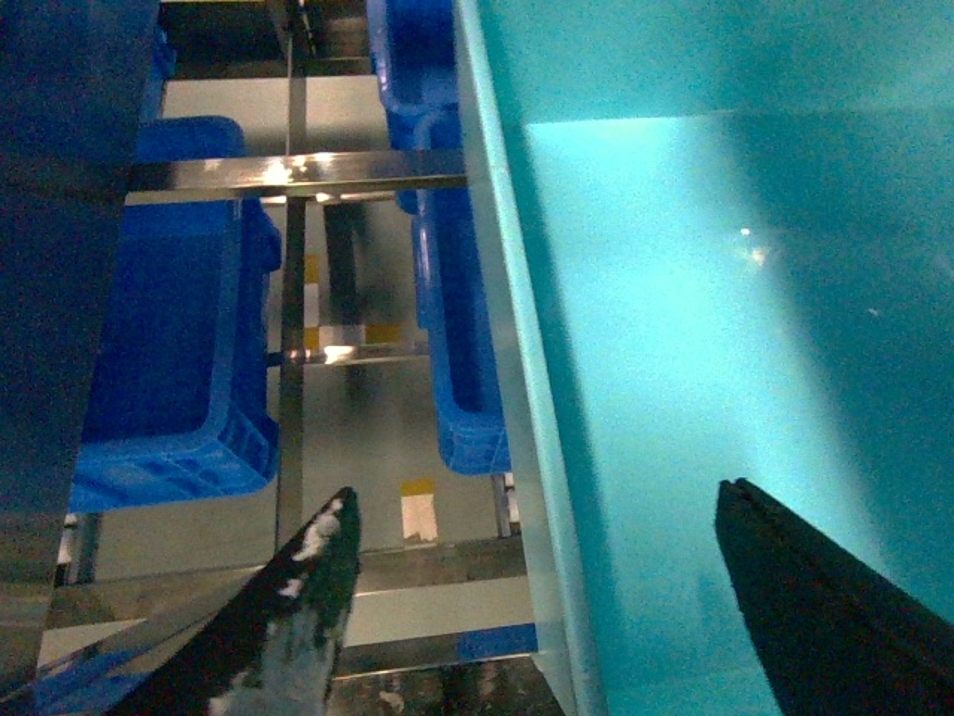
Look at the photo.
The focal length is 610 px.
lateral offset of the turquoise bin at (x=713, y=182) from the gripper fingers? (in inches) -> right 3.3 in
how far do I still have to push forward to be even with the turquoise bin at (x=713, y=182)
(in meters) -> about 0.173 m
